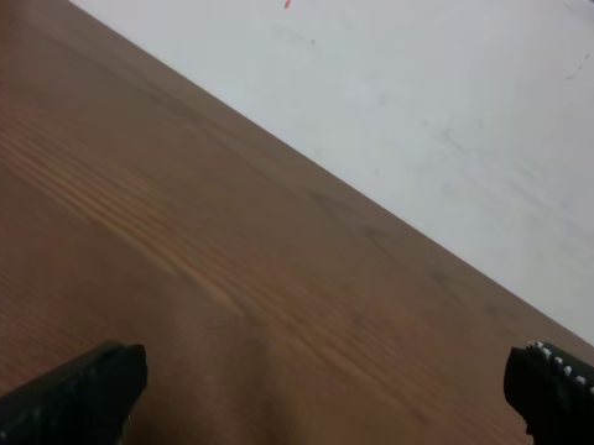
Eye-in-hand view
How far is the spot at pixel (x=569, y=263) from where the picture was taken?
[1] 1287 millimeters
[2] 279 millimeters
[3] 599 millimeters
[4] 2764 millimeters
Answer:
3
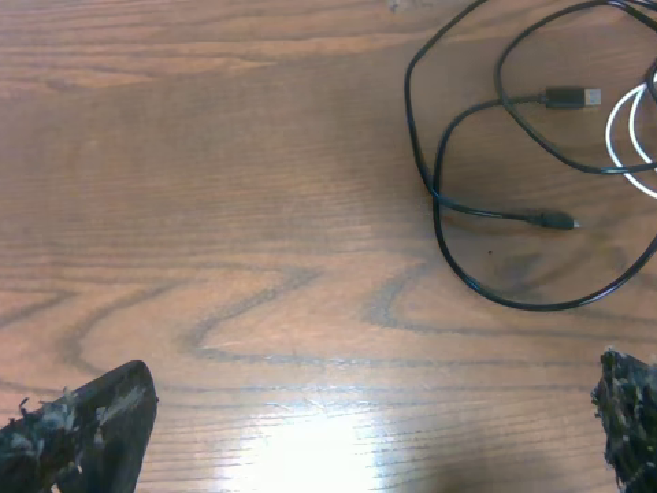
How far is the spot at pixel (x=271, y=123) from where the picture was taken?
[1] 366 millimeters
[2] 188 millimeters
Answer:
1
